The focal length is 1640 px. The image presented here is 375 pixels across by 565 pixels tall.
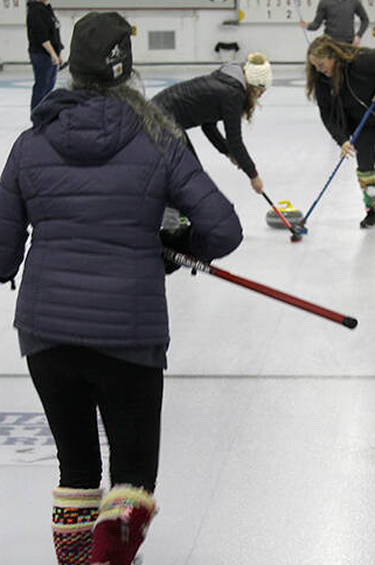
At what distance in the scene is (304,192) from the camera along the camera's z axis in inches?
482

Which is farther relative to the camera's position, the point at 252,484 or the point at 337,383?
the point at 337,383

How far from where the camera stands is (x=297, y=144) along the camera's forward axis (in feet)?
50.8

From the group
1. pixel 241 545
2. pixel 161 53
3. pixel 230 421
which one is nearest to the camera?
pixel 241 545

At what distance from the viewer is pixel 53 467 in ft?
17.6

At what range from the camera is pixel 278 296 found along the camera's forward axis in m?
4.02

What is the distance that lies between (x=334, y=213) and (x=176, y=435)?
5747 millimetres

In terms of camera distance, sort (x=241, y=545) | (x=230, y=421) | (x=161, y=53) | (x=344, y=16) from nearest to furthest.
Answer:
(x=241, y=545) → (x=230, y=421) → (x=344, y=16) → (x=161, y=53)

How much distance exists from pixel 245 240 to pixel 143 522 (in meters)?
6.51

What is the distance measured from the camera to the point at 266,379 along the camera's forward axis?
657 centimetres

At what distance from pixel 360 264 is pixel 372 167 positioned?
131cm

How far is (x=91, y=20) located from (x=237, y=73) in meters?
5.19

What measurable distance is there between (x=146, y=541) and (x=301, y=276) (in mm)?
4453

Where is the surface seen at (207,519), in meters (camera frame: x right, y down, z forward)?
(0.06, 0.69, 4.74)

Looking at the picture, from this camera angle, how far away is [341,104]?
9911 millimetres

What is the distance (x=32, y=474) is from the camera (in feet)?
17.3

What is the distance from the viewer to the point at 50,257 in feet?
11.9

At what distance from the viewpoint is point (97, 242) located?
362cm

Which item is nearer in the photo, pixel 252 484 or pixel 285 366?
pixel 252 484

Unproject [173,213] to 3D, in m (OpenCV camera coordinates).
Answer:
(-0.03, -0.15, 3.67)

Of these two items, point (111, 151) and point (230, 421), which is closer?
point (111, 151)

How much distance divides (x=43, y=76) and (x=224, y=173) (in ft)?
18.2

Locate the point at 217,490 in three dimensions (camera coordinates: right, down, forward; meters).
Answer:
(0.09, 0.64, 5.04)
